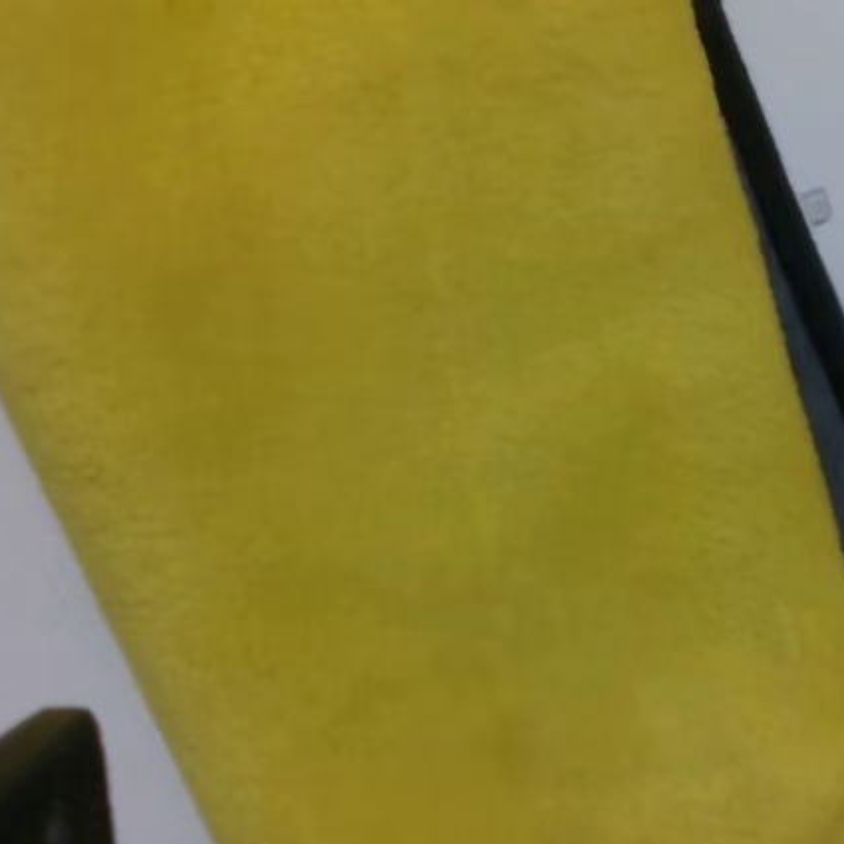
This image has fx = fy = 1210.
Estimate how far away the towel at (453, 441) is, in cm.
20.3
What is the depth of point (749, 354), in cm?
21.1
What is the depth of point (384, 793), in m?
0.20
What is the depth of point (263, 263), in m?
0.19
